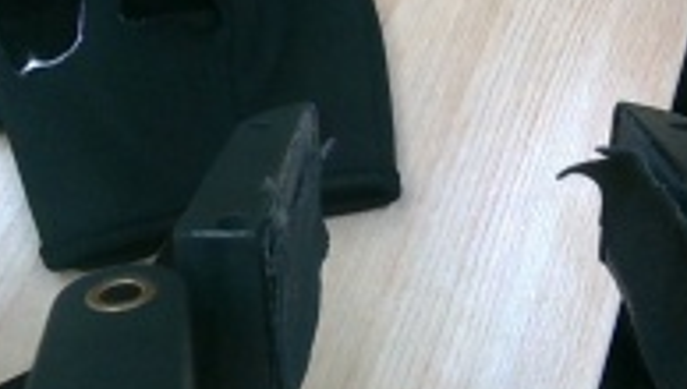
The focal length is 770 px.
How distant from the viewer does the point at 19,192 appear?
0.19 meters

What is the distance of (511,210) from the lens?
0.20 meters

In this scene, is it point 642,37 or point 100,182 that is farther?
point 642,37

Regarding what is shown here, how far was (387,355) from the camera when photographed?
183 mm

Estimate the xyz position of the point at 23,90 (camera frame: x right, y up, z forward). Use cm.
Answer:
(-7.4, 2.5, 18.5)

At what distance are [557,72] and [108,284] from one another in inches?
6.46

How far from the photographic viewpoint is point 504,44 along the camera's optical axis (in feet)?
0.70

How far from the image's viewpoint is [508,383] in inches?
7.19

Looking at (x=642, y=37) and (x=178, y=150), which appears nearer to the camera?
(x=178, y=150)

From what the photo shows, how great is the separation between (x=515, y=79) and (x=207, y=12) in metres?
0.08

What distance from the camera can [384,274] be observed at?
0.621 feet

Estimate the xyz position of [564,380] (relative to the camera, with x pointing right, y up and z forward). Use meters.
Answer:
(0.054, -0.045, 0.184)

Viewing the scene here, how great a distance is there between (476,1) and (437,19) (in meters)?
0.01

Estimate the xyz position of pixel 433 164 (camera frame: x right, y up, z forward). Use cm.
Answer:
(2.4, 0.8, 20.0)

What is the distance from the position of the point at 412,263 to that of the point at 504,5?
8.2 cm

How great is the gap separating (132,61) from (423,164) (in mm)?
76

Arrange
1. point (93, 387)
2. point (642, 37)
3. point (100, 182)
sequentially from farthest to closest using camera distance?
point (642, 37), point (100, 182), point (93, 387)

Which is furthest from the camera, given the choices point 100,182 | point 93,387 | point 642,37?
point 642,37

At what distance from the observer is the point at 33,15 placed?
0.19 meters

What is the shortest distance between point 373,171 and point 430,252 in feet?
0.09

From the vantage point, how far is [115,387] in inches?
2.51

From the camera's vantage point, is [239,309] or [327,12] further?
[327,12]

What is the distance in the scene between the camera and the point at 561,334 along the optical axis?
18.7cm
